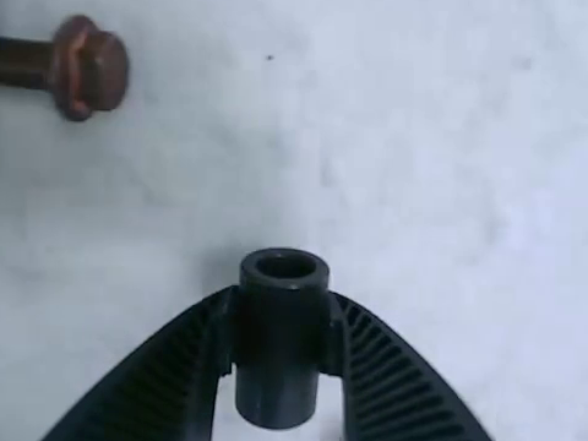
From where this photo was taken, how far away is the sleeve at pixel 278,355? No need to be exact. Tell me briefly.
Approximately 114 millimeters.

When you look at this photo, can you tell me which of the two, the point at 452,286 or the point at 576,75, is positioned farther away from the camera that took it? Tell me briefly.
The point at 452,286 is farther.

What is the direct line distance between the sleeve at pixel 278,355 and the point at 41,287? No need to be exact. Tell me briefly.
Looks like 74 millimeters.

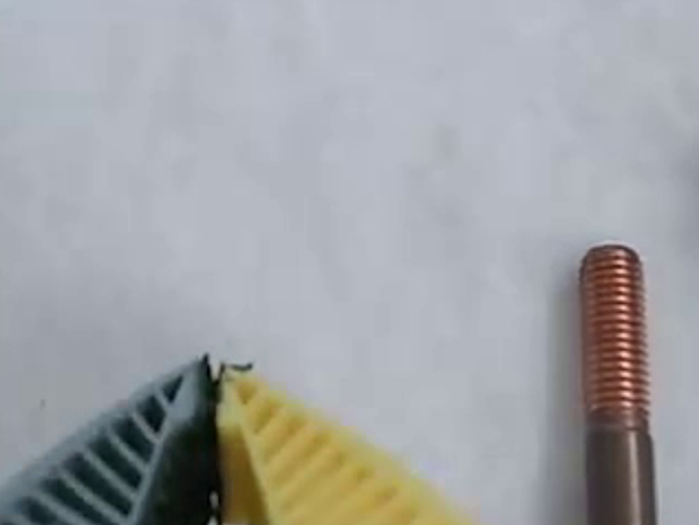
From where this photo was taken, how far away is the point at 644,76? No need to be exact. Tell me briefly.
Approximately 197 millimeters.

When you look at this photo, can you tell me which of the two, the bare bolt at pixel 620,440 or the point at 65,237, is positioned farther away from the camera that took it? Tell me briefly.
The point at 65,237 is farther.

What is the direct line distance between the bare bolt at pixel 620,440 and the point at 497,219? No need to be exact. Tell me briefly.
Looks like 46 millimeters.

